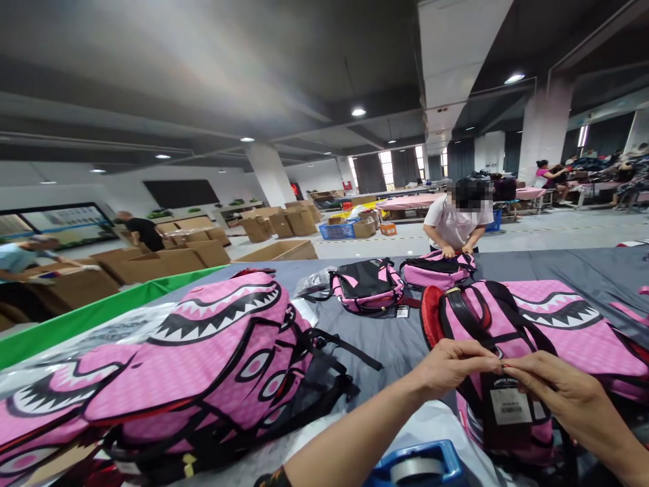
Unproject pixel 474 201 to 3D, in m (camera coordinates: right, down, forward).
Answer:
(0.773, -0.300, 0.962)

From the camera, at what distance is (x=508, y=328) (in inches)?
10.92

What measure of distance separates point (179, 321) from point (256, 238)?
6.543 m

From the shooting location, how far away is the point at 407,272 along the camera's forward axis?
1.130 metres

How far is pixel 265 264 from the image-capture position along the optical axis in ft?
7.050

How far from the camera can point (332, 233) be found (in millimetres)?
4979

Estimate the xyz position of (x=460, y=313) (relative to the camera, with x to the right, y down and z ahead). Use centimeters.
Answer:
(23.6, 16.5, 32.7)

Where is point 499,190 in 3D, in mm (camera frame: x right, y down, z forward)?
(3596, -1503, 3688)

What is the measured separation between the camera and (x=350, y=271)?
1.289 m

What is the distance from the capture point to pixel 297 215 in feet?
18.393

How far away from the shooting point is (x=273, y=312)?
27.50 inches

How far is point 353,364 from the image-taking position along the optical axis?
75.5cm

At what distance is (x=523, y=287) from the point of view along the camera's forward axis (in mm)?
685

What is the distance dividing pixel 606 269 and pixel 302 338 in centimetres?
160.9
